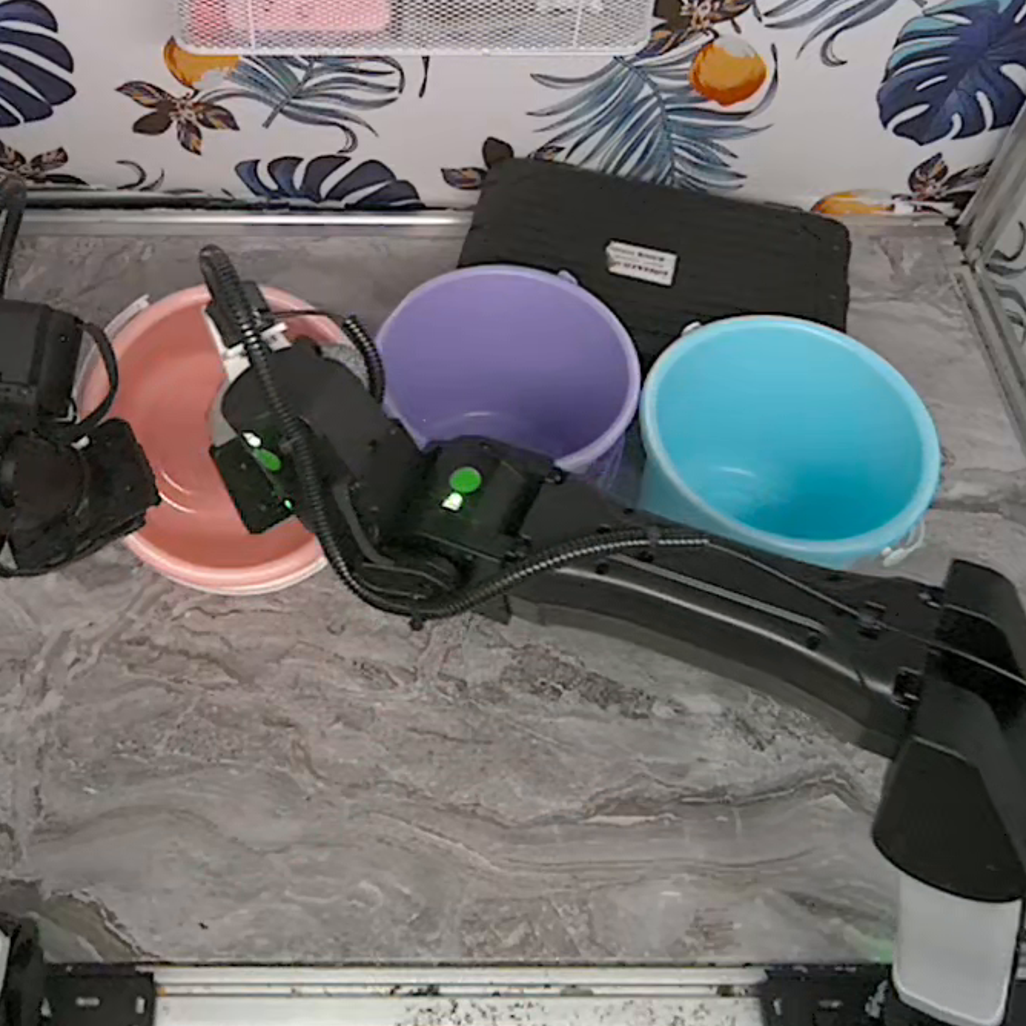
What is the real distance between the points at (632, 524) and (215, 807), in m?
0.481
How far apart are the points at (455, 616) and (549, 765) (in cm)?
40.5
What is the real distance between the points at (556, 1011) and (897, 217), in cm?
90.8
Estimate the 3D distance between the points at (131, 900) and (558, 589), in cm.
48.7
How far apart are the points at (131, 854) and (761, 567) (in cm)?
55.7
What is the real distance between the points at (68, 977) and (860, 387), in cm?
71.8
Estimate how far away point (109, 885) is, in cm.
82.4
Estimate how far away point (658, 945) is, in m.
0.801
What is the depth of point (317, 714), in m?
0.903
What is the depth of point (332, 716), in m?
0.902
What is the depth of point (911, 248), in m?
1.226
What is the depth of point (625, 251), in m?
1.119
